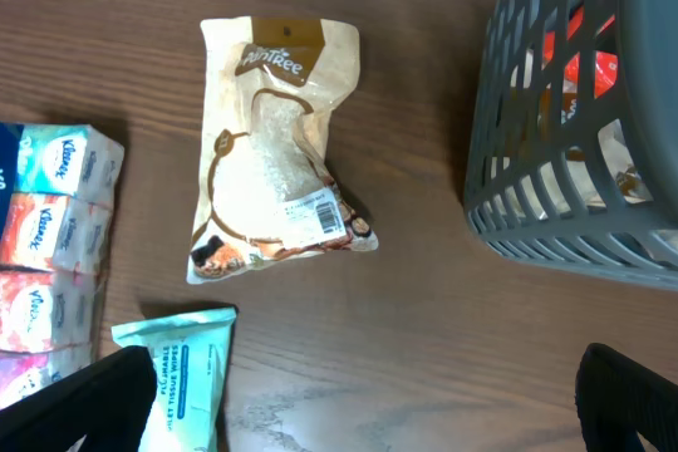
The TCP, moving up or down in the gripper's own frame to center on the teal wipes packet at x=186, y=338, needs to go 134 mm down.
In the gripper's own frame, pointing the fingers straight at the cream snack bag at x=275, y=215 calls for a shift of 55 mm left and 61 mm down.
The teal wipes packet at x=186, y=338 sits 241 mm from the gripper's fingertips.
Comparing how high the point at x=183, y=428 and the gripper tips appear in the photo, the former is lower.
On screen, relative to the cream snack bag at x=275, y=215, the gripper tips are lower.
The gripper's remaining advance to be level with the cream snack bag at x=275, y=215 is 220 mm.
